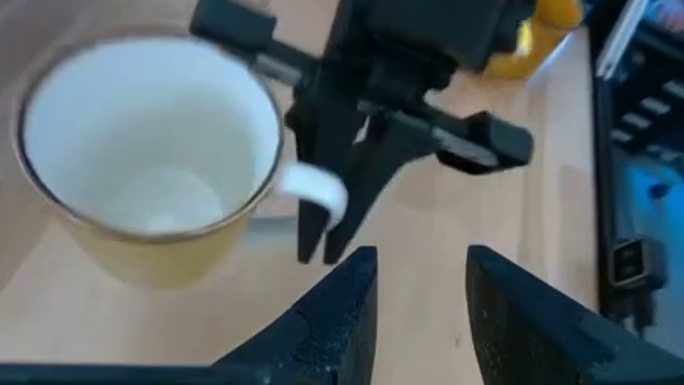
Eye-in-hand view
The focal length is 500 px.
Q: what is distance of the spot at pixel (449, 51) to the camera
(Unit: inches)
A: 7.9
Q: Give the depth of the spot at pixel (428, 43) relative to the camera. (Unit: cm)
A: 20.0
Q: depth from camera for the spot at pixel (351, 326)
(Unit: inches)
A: 2.7
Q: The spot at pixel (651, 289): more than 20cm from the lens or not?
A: Yes.
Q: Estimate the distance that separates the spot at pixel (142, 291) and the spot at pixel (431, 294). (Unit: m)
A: 0.229
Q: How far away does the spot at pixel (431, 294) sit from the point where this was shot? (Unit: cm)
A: 42.7
